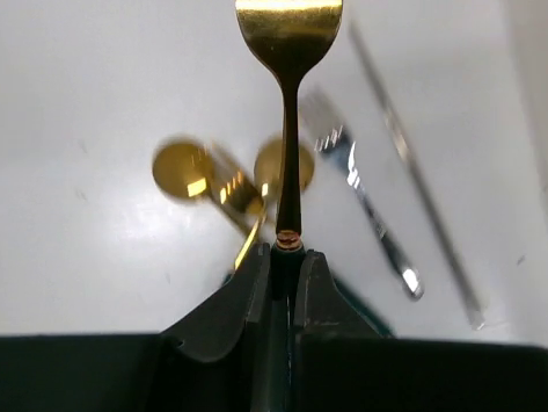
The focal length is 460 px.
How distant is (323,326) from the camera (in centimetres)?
8.3

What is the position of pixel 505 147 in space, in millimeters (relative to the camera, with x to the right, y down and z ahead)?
(169, -42, 320)

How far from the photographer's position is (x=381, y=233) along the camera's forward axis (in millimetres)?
325

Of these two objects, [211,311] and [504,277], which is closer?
[211,311]

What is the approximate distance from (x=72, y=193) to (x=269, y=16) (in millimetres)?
252

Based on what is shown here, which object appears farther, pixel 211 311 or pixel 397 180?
pixel 397 180

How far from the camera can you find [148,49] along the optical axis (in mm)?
316

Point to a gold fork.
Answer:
(289,7)

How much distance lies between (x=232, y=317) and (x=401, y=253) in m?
0.258

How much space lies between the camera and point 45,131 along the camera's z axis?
0.320m

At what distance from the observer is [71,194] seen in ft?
1.062

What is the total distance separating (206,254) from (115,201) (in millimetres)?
73

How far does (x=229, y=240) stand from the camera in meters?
0.326

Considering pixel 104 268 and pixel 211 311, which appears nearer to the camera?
pixel 211 311

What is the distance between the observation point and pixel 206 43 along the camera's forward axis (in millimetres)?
315

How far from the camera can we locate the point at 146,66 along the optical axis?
31.7 cm

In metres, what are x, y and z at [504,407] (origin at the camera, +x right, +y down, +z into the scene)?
(0.015, 0.013, 0.029)

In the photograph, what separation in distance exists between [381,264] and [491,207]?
0.300ft
